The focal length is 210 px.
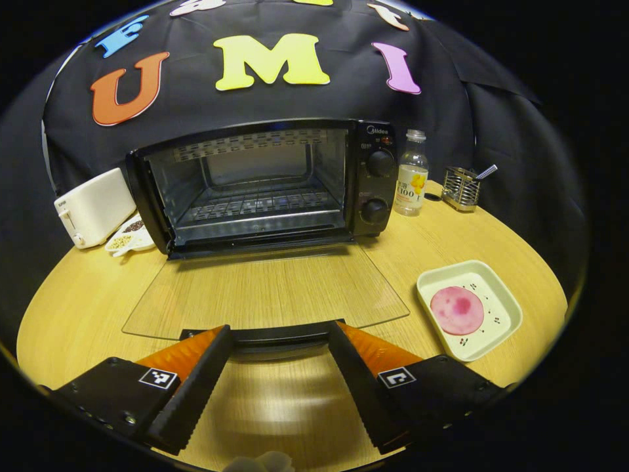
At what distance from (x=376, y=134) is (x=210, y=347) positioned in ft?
0.864

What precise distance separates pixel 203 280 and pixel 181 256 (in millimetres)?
56

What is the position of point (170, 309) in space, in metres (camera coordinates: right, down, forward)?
(-0.162, 0.097, 0.185)

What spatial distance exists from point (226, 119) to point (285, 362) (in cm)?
58.5

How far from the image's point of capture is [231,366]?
137 millimetres

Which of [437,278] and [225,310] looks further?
[437,278]

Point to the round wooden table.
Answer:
(82,302)

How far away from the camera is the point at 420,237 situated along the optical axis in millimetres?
306

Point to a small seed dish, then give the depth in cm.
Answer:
(128, 235), 29.3 cm

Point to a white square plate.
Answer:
[505,295]

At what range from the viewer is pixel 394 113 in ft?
1.761

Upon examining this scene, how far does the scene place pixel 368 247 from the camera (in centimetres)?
28.7

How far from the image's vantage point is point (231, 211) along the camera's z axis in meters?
0.294

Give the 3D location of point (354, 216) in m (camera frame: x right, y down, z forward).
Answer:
(0.051, -0.028, 0.259)

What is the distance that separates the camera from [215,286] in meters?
0.223

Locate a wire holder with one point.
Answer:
[461,188]

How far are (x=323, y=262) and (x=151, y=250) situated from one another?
0.958ft

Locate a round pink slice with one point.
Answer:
[456, 310]

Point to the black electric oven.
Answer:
(265, 184)

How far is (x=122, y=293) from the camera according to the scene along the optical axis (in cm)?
19.3

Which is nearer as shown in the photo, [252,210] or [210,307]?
[210,307]

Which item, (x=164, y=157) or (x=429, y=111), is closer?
(x=164, y=157)

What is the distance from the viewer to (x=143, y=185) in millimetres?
186
